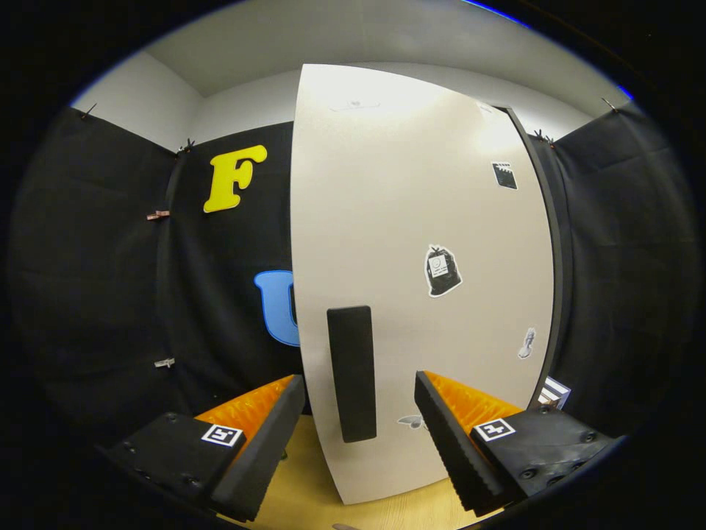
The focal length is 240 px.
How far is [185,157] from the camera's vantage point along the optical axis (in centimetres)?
84.7

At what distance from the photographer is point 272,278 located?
75.3 centimetres

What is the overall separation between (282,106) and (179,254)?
886mm

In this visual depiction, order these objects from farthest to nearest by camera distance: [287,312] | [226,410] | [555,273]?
[287,312], [555,273], [226,410]

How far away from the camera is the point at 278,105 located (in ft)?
2.842

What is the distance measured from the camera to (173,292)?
77.8 centimetres

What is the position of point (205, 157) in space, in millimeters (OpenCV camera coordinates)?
(-664, -565, 835)

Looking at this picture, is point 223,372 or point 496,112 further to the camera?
point 223,372

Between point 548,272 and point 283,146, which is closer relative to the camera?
point 548,272

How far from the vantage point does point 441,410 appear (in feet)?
0.297

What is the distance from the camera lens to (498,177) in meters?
0.261

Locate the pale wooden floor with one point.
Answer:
(300, 478)

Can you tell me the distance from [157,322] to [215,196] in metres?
0.647

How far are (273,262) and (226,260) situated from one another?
193 millimetres

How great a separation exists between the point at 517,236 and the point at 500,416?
0.269 metres

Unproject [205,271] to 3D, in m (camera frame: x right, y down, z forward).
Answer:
(-0.554, 0.021, 0.787)

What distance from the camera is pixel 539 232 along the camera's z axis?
0.872ft

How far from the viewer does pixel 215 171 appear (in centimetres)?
82.2
